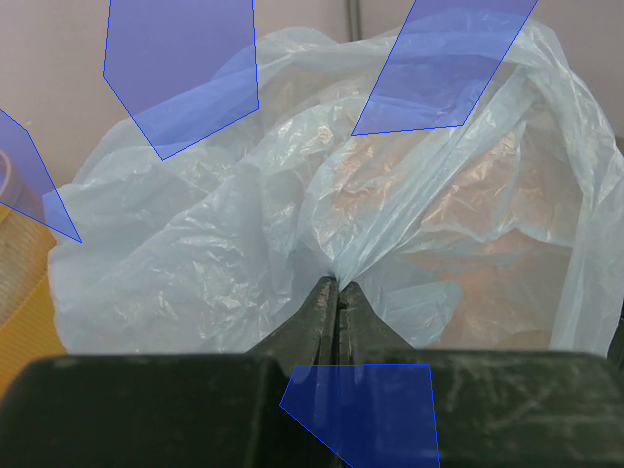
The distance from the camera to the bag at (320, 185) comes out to 6.2 inches.
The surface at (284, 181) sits 6.5 inches from the camera.
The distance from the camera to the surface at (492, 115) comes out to 6.5 inches.
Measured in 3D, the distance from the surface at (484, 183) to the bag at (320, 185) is 2.6 inches.
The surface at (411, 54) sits 7.1 inches from the camera.
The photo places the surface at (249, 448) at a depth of 1.3 inches.
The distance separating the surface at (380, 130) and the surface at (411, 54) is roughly 1.6 inches.
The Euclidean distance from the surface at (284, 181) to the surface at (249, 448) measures 5.4 inches.
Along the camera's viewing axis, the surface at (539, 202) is 6.6 inches out.
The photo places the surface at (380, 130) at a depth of 6.6 inches.
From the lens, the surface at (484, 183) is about 6.4 inches away.
